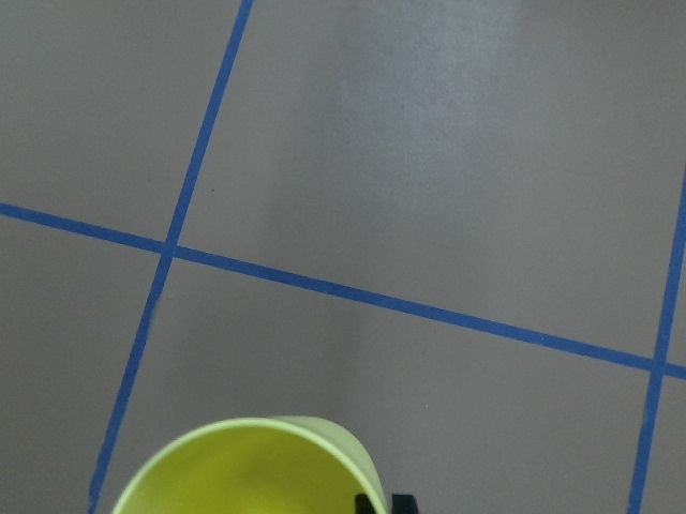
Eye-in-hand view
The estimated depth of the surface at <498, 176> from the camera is 41.3 centimetres.
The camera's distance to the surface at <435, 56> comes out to 42.9 centimetres.
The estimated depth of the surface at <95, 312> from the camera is 39.9 centimetres.
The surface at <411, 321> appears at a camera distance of 39.7 centimetres.
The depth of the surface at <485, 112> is 42.1 centimetres.
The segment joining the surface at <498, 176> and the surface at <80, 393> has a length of 38.1 centimetres.
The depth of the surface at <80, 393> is 39.0 centimetres.
